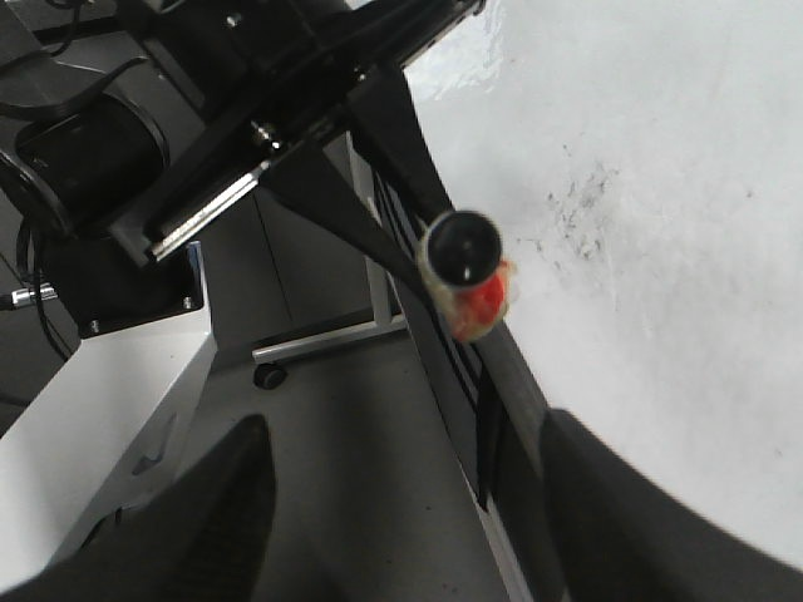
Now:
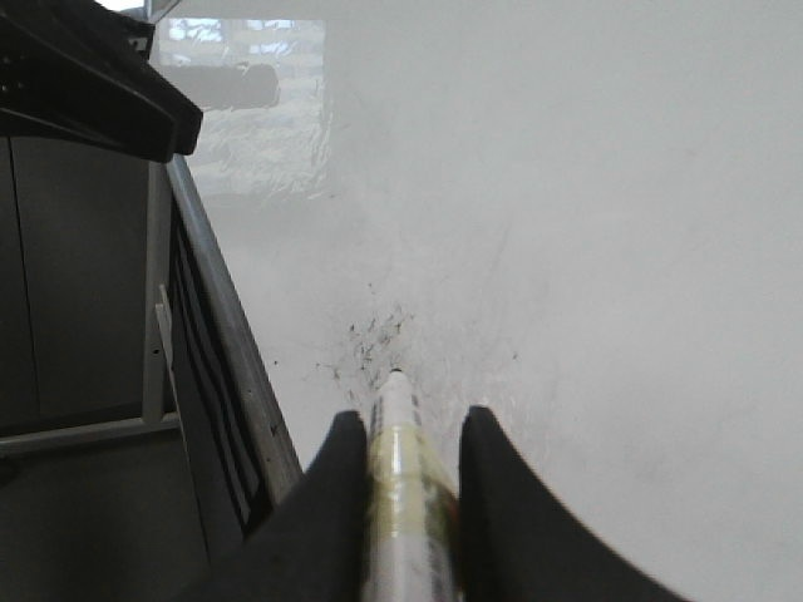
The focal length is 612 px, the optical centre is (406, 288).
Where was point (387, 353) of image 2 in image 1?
[591, 216]
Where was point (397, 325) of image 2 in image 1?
[600, 184]
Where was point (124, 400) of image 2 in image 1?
[357, 307]
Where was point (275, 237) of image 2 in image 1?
[459, 119]
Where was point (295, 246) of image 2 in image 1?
[481, 123]
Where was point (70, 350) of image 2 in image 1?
[306, 267]
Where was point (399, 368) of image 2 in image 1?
[608, 229]
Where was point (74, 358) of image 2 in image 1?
[310, 273]
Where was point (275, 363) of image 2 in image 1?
hidden
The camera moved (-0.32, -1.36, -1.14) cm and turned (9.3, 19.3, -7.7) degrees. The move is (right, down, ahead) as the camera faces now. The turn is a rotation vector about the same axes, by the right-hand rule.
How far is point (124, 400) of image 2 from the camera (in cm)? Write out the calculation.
Same point in image 1: (357, 307)
Lens distortion: small
Without the rotation = (357, 307) rotated by (-9.3, -19.3, 7.7) degrees = (122, 392)
Shift in y = 392 − 400 = -8 px, too small to triangulate
Depth by eye ≈ 112.6 cm
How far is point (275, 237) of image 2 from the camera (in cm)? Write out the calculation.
Same point in image 1: (459, 119)
Lens distortion: small
Without the rotation = (459, 119) rotated by (-9.3, -19.3, 7.7) degrees = (267, 215)
Shift in y = 215 − 237 = -22 px
Pixels from centre = 215 − 288 = -73 px
Depth = (focal length × move down − pixels from centre × move ahead) / shift = (612 × (-1.36) − (-73) × (-1.14)) / (-22) = (-832.32 − 83.22) / (-22) = -915.54 / (-22) = 41.6 cm
